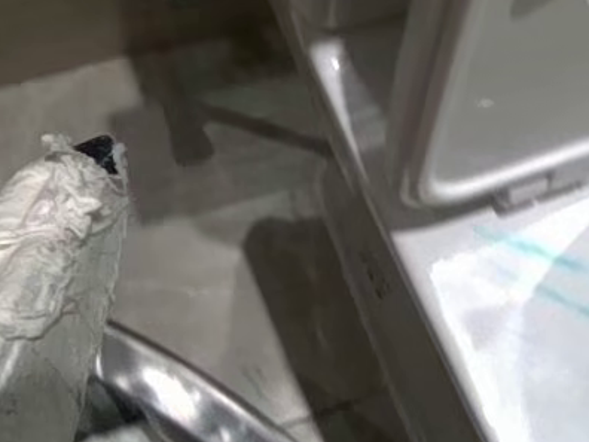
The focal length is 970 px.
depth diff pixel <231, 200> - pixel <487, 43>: 594 mm.
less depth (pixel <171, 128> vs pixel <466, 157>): Pixel <466, 157>.
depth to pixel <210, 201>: 897 mm.
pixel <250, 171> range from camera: 908 mm.
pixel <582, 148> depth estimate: 389 mm.
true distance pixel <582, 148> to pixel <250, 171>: 543 mm.
